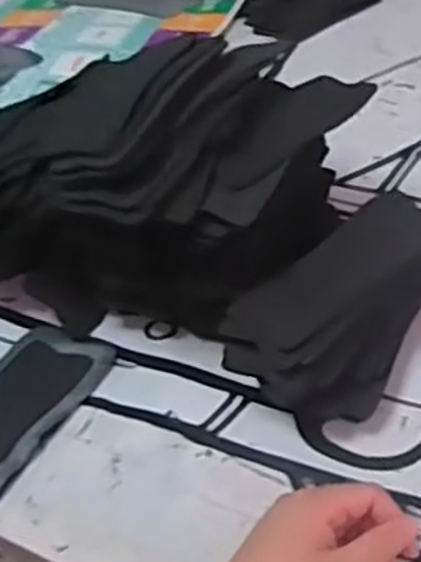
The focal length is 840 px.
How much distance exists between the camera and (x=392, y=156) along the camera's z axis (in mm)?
959

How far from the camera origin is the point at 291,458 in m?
0.644

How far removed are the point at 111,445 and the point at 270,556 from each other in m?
0.212

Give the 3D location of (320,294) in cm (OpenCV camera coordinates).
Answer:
(8.3, 1.0, 63.2)

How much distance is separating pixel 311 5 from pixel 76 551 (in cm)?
98.2

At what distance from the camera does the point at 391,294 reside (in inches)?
25.28

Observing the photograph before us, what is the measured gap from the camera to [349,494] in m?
0.526

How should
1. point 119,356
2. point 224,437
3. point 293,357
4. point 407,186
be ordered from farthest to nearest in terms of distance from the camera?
point 407,186, point 119,356, point 224,437, point 293,357

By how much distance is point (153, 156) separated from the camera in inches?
25.23

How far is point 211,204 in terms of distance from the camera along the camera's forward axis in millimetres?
636

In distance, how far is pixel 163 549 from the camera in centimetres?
60.6

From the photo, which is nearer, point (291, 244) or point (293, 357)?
point (293, 357)

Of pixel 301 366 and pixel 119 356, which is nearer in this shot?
pixel 301 366

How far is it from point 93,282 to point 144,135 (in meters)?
0.168

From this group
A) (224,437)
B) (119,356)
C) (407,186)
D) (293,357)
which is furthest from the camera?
(407,186)

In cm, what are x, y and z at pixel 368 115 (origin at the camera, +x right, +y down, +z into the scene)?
(19.7, -20.5, 105.0)

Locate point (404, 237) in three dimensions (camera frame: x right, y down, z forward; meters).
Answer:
(0.156, -0.035, 0.668)

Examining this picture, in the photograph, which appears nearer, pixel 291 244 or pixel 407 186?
pixel 291 244

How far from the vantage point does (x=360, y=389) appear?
634 mm

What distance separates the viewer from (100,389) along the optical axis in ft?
2.393

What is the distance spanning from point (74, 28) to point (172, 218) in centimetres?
79.0

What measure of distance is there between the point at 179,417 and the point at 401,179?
0.394 meters

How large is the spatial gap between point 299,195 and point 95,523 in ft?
1.052
